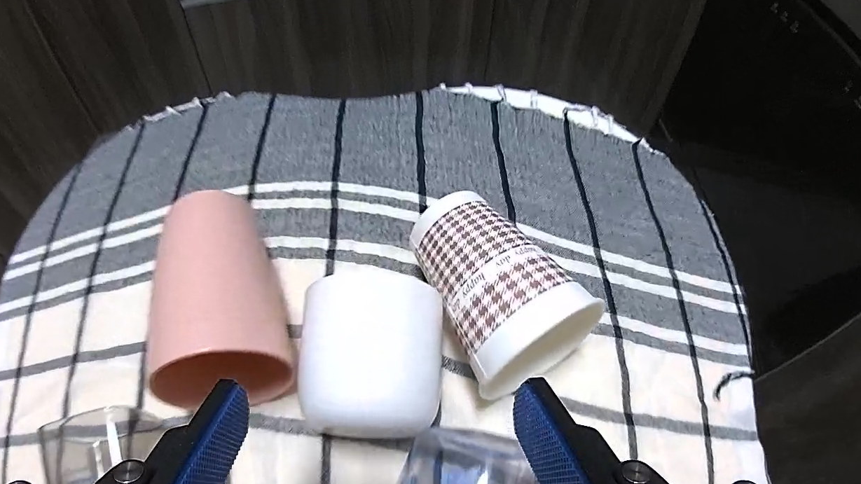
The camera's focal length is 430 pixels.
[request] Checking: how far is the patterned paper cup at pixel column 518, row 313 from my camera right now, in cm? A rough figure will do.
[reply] 17 cm or so.
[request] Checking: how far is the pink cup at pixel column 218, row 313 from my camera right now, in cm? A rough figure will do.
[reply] 18 cm or so.
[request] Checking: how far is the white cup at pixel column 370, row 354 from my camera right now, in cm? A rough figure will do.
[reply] 17 cm or so.
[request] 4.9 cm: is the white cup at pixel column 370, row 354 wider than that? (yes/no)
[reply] Yes.
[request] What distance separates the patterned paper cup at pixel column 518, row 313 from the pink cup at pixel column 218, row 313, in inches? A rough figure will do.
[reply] My estimate is 5 in.
